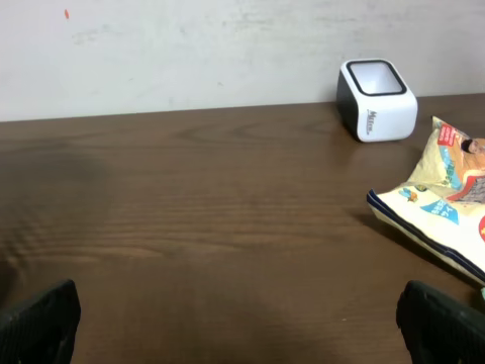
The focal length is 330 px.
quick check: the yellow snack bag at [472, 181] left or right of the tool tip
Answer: right
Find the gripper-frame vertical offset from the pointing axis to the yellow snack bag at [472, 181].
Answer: 7.3 cm down
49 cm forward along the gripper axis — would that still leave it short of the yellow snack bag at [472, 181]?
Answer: no
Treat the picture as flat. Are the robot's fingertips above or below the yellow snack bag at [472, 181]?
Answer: below
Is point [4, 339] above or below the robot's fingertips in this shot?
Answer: below
